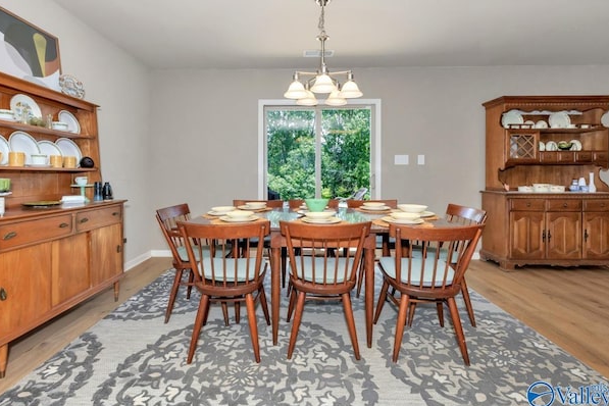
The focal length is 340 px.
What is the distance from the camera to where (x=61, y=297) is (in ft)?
7.12

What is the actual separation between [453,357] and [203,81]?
4.09m

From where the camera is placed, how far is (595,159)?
3.89 m

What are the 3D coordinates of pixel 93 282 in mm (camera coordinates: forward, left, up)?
(2489, 1553, -581)

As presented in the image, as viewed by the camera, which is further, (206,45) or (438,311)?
(206,45)

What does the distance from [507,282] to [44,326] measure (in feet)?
13.1

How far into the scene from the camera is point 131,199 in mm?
3957

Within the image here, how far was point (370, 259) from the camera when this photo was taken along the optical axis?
6.62 feet

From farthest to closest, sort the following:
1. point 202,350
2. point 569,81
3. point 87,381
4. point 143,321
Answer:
point 569,81 > point 143,321 > point 202,350 > point 87,381

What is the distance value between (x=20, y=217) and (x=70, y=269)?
0.56 meters

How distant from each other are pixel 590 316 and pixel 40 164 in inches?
163

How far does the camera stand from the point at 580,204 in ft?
12.3

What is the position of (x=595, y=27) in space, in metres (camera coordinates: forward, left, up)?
(3.16, -2.75, 1.66)

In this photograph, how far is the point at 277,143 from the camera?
177 inches

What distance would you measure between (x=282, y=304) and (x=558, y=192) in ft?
11.1

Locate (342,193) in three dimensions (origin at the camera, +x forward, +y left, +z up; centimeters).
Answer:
(450, -51, 13)

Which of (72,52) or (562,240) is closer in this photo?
(72,52)

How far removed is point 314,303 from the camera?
2.76m

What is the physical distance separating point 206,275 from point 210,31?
2.46 meters

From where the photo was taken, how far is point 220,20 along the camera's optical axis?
302 cm

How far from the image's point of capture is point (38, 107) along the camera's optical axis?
249cm

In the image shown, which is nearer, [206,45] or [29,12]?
[29,12]

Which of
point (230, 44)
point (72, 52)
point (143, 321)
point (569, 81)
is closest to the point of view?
point (143, 321)
